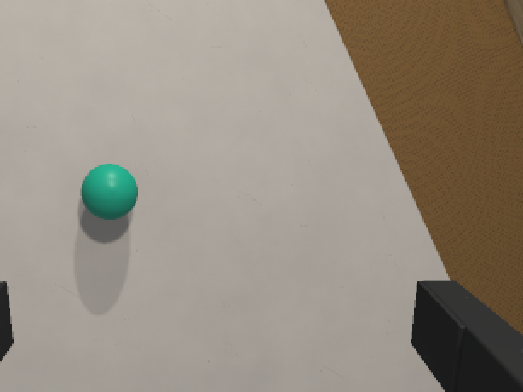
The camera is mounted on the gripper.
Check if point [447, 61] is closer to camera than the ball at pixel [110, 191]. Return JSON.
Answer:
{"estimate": false}
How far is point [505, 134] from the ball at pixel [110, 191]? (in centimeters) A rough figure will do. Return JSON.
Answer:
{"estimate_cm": 136}
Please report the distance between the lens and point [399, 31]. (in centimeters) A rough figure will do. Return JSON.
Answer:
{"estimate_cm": 144}
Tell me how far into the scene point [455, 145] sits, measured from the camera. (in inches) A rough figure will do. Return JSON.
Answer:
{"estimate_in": 58}
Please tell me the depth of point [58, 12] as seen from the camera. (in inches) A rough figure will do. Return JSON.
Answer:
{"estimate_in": 16}
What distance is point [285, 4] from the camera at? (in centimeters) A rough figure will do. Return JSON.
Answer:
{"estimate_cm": 48}
